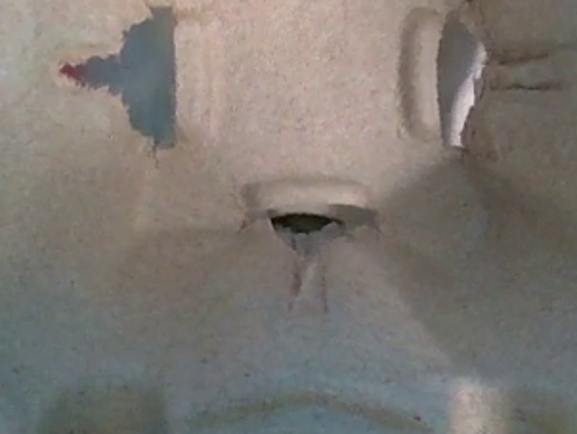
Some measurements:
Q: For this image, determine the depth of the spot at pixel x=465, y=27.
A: roughly 12.5cm
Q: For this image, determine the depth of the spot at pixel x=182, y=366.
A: roughly 9.9cm
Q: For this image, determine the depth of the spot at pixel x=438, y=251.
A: roughly 12.6cm
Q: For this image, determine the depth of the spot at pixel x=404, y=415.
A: roughly 9.2cm
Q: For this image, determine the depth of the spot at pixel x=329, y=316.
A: roughly 10.9cm
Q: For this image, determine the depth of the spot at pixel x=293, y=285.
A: roughly 11.7cm
